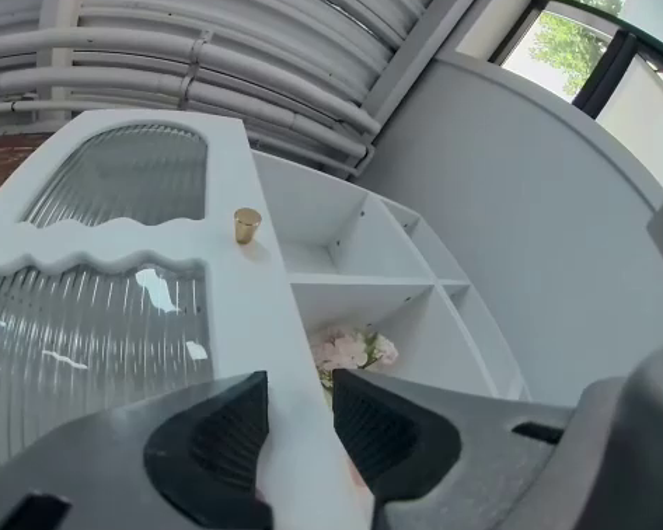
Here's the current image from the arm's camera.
Operator: I want the one farther from the camera, point <341, 153> or point <400, 309>.
Robot: point <341, 153>
Operator: Where along the depth axis is point <316, 262>, counting from the camera?
Robot: 64.8 cm
Operator: does point <254, 79> exceed 200 cm in distance from the camera
(yes/no)
Robot: no
Operator: Between point <438, 121> and point <393, 278>, which is nearer the lens?
Robot: point <393, 278>
Operator: What is the distance between the camera and point <355, 209>?
Robot: 63.3 cm
